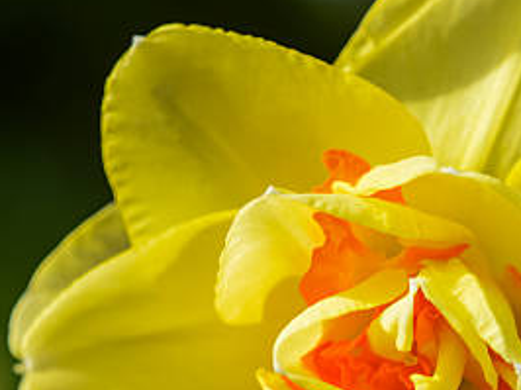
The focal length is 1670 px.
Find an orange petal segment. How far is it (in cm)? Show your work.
Position in the image: (353, 240)
Edge pixels: (349, 151), (357, 283)
Apparent size = sqrt((357 - 349)**2 + (283 - 151)**2) = 132 px
Actual size ~ 1.6 cm
Distance = focal length * actual size / apparent size = 1670 * 1.6 / 132 = 20.2 cm
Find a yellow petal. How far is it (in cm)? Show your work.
Position in the image: (232, 124)
Edge pixels: (102, 136), (408, 112)
Apparent size = sqrt((408 - 102)**2 + (136 - 112)**2) = 307 px
Actual size ~ 3.7 cm
Distance = focal length * actual size / apparent size = 1670 * 3.7 / 307 = 20.1 cm
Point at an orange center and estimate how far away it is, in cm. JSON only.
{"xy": [398, 377], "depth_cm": 19.8}
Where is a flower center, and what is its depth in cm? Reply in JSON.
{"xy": [410, 351], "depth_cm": 19.5}
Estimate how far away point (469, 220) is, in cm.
20.1
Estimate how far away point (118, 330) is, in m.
0.204
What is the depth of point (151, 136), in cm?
20.1
